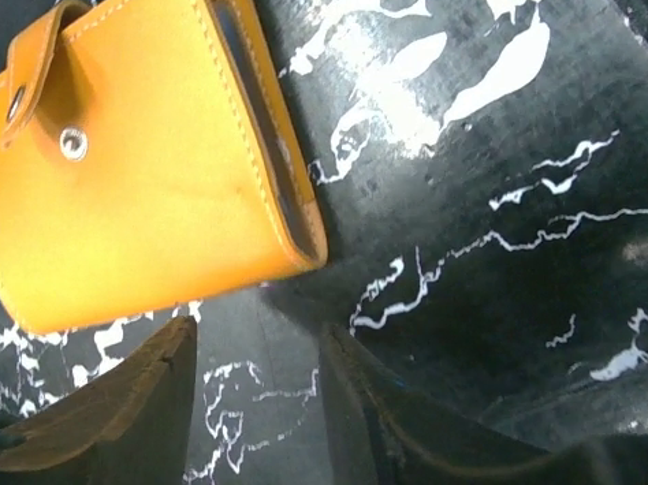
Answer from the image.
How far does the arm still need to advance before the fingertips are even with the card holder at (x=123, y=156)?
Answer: Approximately 3.5 cm
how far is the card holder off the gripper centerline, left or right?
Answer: Left by 3.3 cm
